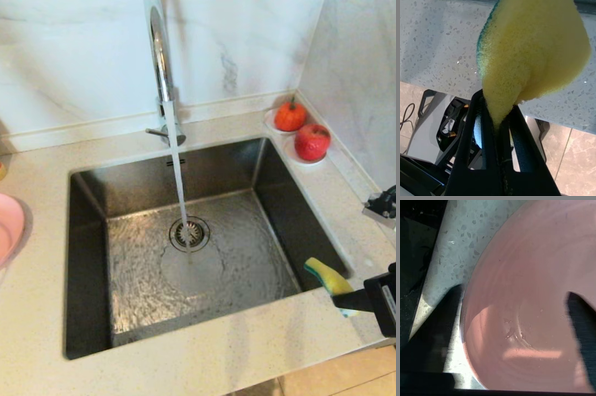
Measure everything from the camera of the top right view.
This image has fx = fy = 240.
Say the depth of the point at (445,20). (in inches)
9.6 in

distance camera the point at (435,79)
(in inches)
10.6 in

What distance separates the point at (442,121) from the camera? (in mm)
1061 mm

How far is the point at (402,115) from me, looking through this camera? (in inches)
57.4 in

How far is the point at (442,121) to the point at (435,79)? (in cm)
82.2 cm

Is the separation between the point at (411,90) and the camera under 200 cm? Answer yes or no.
yes

